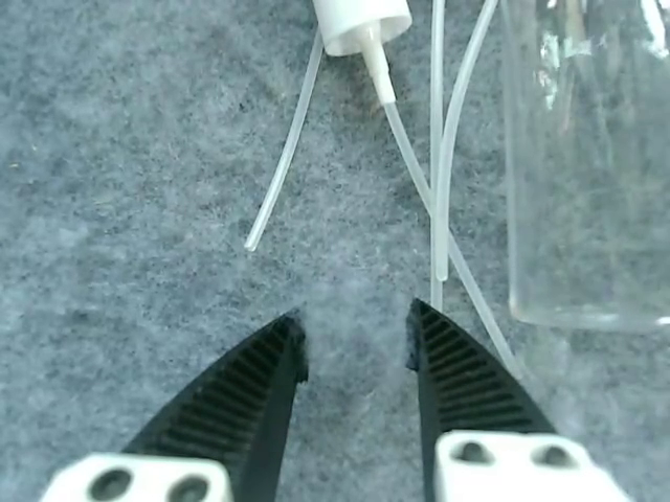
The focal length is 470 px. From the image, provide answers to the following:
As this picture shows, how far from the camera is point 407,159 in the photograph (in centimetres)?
13.1

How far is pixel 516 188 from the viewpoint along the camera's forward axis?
0.423ft

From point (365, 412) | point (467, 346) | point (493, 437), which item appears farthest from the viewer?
point (365, 412)

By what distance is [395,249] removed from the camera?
13.0cm

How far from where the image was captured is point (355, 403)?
5.11 inches

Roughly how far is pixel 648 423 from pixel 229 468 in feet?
0.365

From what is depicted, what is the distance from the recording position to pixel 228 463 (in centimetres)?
8.1

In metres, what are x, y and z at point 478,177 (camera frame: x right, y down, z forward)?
(0.040, -0.020, 0.129)

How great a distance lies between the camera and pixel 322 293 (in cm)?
13.1

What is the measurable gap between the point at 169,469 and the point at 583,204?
11.7 cm

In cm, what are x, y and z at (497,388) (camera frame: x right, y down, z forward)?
(3.3, 2.8, 9.5)

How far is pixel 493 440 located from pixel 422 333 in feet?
0.125

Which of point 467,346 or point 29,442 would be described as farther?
point 29,442

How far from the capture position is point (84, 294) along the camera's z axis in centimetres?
13.5

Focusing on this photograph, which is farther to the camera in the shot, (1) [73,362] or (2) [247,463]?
(1) [73,362]

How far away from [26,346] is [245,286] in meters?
0.066

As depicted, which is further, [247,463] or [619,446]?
[619,446]

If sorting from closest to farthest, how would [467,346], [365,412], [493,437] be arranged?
1. [493,437]
2. [467,346]
3. [365,412]

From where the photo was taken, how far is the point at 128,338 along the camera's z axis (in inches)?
5.28

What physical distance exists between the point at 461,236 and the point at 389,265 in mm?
21

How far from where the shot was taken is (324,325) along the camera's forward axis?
13.1 centimetres

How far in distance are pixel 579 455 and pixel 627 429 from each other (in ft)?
0.212

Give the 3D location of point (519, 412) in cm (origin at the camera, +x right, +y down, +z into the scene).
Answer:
(3.5, 3.0, 8.9)
